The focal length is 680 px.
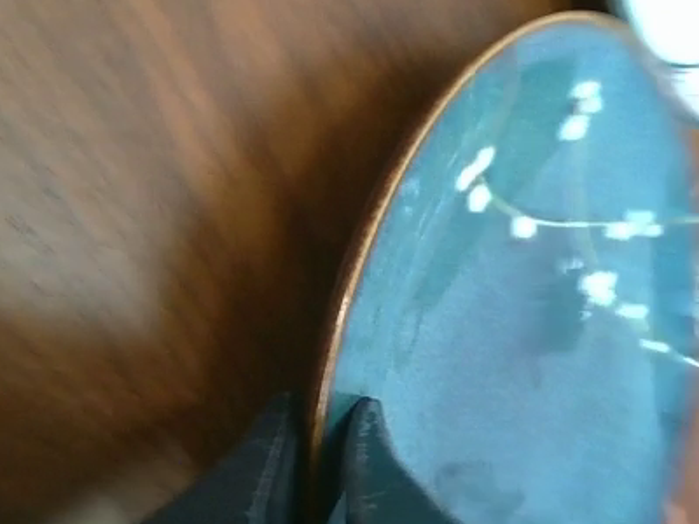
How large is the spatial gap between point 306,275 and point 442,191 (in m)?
0.038

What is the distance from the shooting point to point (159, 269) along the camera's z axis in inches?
5.36

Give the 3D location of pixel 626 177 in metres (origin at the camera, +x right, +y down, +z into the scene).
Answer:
(0.089, -0.027, 0.218)

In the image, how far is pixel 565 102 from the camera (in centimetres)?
18.8

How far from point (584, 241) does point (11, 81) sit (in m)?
0.168

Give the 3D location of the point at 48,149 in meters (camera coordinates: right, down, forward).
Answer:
(-0.052, -0.019, 0.120)

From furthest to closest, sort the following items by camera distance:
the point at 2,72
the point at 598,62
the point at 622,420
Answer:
the point at 622,420 → the point at 598,62 → the point at 2,72

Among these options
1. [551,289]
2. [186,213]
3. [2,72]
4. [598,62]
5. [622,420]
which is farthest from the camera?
[622,420]

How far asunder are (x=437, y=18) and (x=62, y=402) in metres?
0.130

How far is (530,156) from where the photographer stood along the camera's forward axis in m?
0.188

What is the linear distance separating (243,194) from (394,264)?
0.036 m

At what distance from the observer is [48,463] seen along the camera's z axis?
12.5 centimetres

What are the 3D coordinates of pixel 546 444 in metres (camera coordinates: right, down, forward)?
(0.063, 0.058, 0.213)

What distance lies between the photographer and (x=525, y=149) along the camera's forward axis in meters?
0.185

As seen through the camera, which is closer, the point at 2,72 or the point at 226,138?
the point at 2,72

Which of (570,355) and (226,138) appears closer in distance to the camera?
(226,138)

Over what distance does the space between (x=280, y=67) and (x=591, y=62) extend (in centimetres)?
8.9

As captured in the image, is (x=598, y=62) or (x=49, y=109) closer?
(x=49, y=109)

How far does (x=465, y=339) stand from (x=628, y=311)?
0.084 meters

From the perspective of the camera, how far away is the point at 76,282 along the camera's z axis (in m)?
0.125

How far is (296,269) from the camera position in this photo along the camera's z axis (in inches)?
6.24

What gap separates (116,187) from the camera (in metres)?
0.128

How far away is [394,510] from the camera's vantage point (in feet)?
0.278
